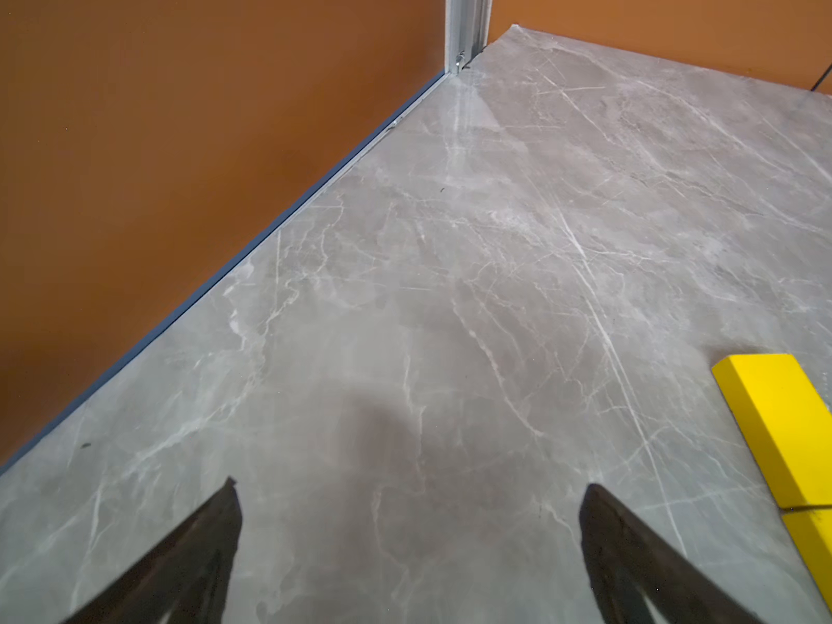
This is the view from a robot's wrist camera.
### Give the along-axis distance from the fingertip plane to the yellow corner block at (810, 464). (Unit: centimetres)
3.7

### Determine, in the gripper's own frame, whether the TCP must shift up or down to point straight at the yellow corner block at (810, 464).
down

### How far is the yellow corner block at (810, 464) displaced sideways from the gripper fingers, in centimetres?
16.1 to the right

